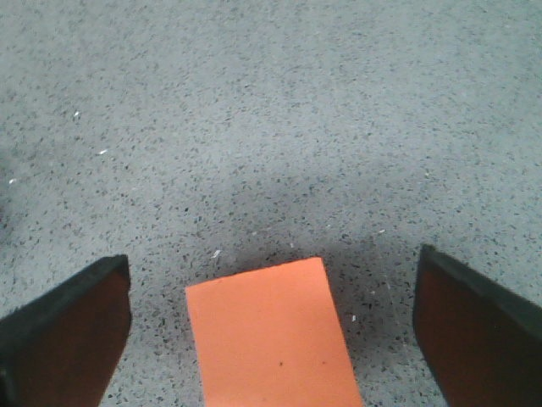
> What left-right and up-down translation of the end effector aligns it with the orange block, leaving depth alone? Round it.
About 0 centimetres right and 4 centimetres down.
